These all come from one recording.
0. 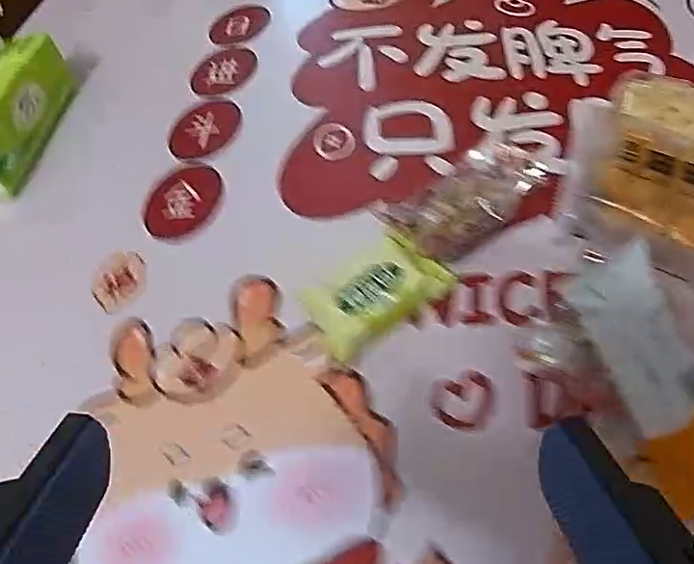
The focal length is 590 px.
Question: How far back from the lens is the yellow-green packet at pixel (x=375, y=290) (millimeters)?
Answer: 297 millimeters

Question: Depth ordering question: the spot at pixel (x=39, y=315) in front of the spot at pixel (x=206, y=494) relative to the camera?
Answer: no

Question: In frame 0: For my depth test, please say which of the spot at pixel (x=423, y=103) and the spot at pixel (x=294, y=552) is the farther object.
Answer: the spot at pixel (x=423, y=103)

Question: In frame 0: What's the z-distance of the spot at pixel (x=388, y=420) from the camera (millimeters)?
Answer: 277 millimeters

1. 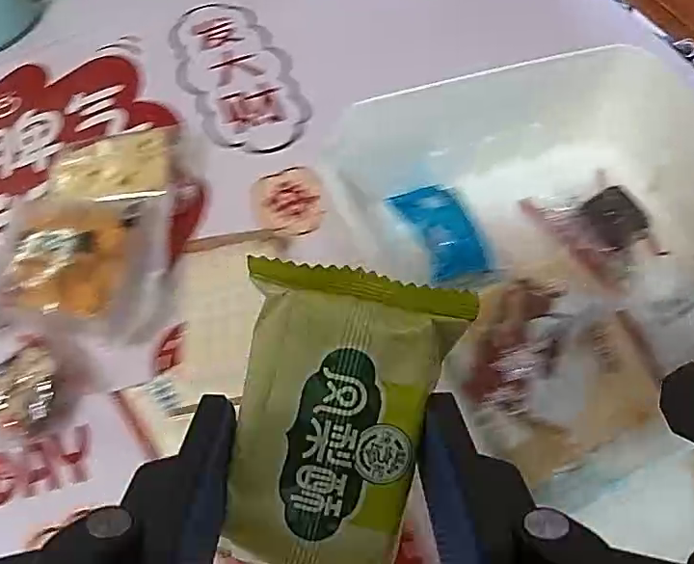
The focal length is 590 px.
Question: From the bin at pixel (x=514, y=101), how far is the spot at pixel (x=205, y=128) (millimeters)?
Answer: 221 millimeters

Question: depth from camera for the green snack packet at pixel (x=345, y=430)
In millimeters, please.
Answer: 105 millimeters

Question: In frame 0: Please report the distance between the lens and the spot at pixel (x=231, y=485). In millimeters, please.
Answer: 268 millimeters

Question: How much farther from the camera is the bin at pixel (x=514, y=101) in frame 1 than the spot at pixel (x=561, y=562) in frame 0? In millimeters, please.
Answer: 114 millimeters

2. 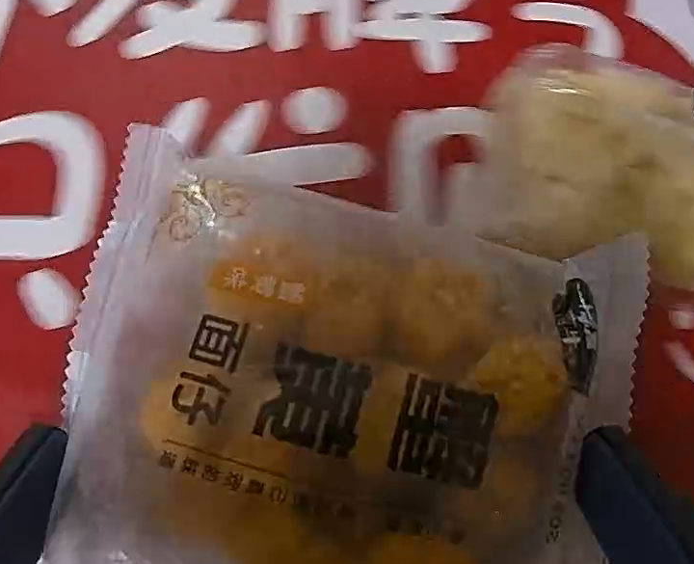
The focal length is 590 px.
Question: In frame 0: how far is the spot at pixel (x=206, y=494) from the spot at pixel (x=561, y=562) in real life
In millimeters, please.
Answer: 168 millimeters

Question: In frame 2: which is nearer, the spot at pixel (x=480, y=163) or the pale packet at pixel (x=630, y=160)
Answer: the pale packet at pixel (x=630, y=160)

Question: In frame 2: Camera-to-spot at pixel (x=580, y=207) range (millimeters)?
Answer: 132 millimeters

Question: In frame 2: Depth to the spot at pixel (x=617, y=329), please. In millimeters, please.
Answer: 118 millimeters

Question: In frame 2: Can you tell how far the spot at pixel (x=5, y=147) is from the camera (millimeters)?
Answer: 155 millimeters

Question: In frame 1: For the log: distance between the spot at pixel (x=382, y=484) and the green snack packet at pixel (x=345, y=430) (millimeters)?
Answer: 12 millimeters

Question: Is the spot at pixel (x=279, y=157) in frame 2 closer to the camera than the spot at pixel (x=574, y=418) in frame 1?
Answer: yes

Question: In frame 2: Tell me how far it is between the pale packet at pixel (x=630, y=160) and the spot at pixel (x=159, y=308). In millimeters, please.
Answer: 116 millimeters

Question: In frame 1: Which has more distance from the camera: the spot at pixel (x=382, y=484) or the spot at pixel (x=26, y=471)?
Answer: the spot at pixel (x=26, y=471)

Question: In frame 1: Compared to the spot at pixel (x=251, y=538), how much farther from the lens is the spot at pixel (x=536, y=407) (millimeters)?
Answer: 158 millimeters

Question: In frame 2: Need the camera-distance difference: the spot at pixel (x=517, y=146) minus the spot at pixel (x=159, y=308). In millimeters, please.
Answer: 25 millimeters

